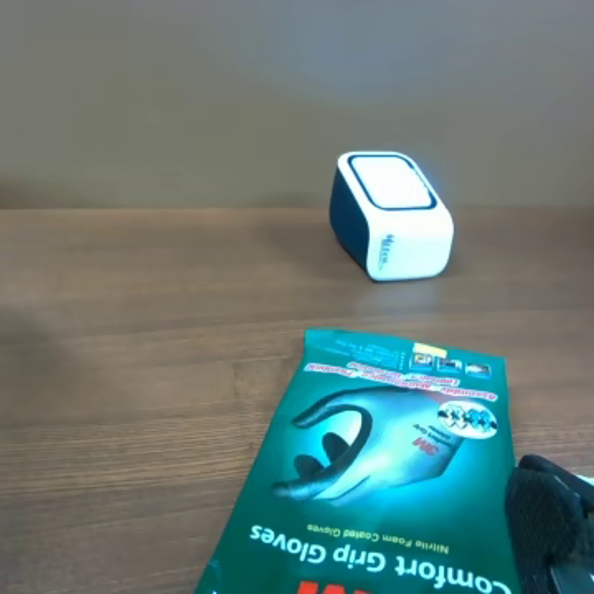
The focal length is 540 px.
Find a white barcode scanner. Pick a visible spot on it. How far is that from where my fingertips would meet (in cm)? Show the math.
Where the fingertips would meet: at (232, 488), depth ≈ 9.5 cm
White barcode scanner: at (390, 215), depth ≈ 48.0 cm
Ahead = object depth - fingertip depth = 48.0 - 9.5 = 38.5 cm
Right of the fingertips ≈ 13.8 cm
Down from the fingertips ≈ -10.8 cm
Distance = √(ahead² + right² + down²) = √(38.5² + 13.8² + (-10.8)²) = 42.3 cm
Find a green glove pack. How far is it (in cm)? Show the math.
Location: (368, 517)
Edges: (254, 462), (512, 462)
Apparent size = 512 - 254 = 258 px
True size ≈ 13.4 cm
Depth = focal length × true size / apparent size = 540 × 13.4 / 258 = 28.0 cm
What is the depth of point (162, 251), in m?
0.52
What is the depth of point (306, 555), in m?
0.24
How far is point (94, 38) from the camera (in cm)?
50.5
